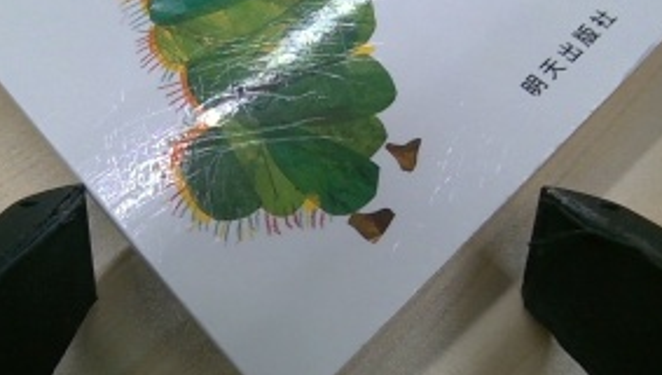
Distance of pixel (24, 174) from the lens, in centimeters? ~10.3 cm
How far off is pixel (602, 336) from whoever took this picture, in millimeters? ~79 mm
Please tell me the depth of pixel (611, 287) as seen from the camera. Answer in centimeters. ~7.7 cm
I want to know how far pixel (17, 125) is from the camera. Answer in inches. ~4.3 in
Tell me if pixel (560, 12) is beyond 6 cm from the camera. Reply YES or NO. YES
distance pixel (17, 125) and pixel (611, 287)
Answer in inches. ~4.7 in
